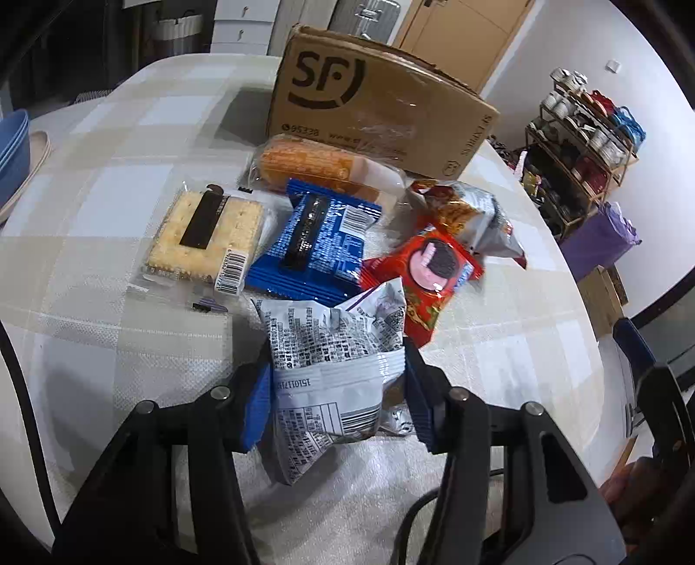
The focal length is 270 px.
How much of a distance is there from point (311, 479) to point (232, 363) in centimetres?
7.1

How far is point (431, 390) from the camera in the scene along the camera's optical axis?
0.265ft

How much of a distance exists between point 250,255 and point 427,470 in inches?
6.23

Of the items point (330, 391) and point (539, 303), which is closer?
point (330, 391)

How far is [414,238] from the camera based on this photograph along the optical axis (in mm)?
170

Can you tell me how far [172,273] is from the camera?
121 mm

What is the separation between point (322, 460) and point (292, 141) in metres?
0.205

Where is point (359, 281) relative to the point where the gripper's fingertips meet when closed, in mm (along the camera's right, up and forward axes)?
(10, 30, 17)

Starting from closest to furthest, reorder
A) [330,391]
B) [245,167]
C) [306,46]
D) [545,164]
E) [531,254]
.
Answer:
[330,391] < [306,46] < [245,167] < [531,254] < [545,164]

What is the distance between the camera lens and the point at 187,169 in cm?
17.9

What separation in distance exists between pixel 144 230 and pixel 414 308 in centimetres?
17.9

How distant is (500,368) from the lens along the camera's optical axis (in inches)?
6.60

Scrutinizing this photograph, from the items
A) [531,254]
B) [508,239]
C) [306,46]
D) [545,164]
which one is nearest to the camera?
[306,46]

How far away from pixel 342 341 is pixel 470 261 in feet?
0.397

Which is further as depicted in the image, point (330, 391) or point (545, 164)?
point (545, 164)

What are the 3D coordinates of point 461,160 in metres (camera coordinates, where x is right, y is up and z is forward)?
(0.120, 0.113, 0.233)

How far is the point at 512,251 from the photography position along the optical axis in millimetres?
173

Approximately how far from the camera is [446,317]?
6.96 inches

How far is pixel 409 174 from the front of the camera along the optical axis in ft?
0.835

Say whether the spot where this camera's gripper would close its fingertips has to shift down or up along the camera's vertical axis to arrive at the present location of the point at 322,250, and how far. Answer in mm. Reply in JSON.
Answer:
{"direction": "up", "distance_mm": 47}

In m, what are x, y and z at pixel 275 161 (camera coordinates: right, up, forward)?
(-0.045, 0.078, 0.171)

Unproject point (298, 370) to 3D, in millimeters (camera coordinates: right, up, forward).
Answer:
(-16, -36, 95)

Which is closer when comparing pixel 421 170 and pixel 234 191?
pixel 234 191

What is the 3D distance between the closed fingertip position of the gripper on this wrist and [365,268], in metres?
0.050

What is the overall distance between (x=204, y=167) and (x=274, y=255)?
0.378ft

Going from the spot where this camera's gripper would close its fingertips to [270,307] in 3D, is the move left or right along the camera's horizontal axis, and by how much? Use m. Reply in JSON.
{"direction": "left", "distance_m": 0.030}

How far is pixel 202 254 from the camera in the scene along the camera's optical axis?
0.129 meters
